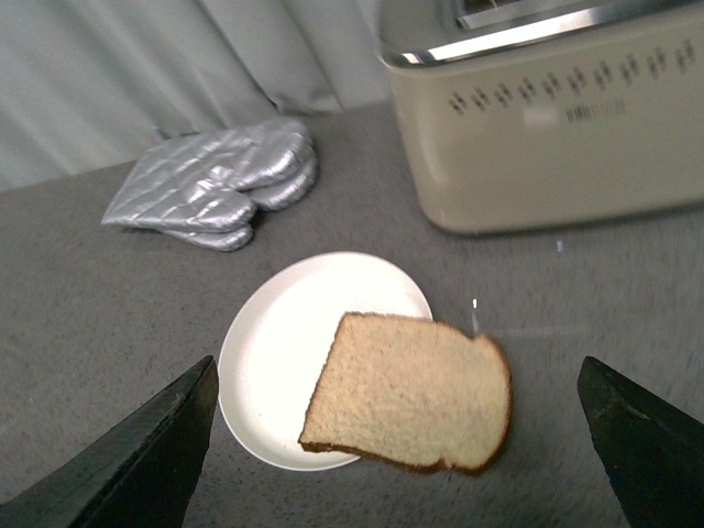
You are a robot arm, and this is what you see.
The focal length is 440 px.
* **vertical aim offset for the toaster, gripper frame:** up by 19 millimeters
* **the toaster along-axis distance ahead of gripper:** 204 millimeters
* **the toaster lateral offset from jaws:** right by 111 millimeters
